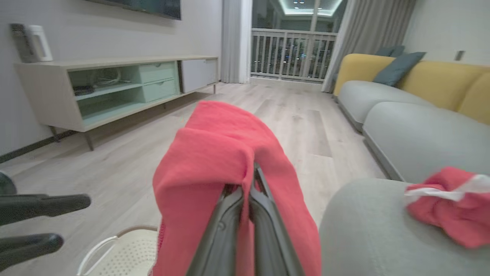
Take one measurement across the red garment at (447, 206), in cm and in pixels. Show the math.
True size ≈ 10.5 cm
Endpoints: (447, 167), (447, 233)
Size in pixels = 233 - 167 = 66 px
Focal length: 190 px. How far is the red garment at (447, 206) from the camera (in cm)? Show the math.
Distance = focal length * true size / size in pixels = 190 * 10.5 / 66 = 30.2 cm
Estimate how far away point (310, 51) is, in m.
3.960
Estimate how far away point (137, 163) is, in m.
1.142
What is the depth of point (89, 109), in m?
1.417
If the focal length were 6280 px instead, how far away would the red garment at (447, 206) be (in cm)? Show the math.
Distance = focal length * true size / size in pixels = 6280 * 10.5 / 66 = 999.1 cm
